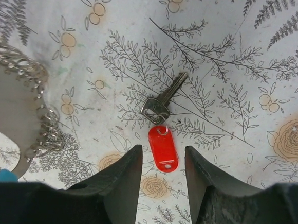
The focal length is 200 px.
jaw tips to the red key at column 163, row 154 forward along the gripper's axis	0.7 inches
